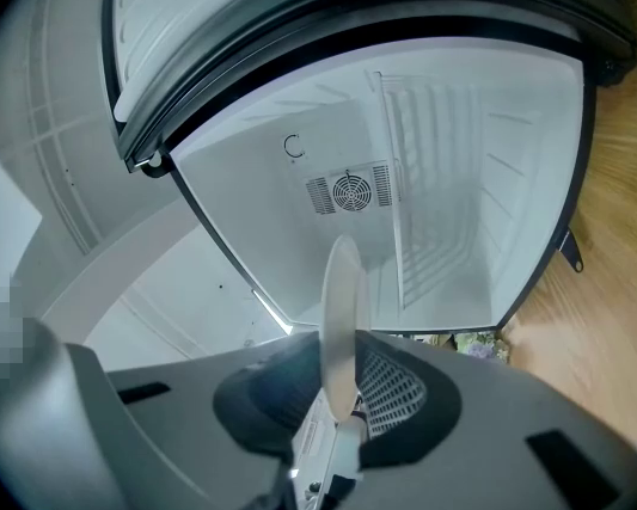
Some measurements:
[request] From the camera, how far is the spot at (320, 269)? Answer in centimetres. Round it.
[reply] 46 cm, roughly.
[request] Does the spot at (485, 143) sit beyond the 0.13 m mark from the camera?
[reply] Yes
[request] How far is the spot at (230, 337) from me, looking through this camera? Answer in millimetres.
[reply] Approximately 2770 mm.
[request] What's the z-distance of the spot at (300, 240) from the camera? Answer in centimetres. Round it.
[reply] Estimated at 42 cm.
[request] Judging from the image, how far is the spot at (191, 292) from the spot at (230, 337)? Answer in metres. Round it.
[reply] Around 1.00 m, point to point.
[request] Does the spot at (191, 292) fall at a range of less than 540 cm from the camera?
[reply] Yes
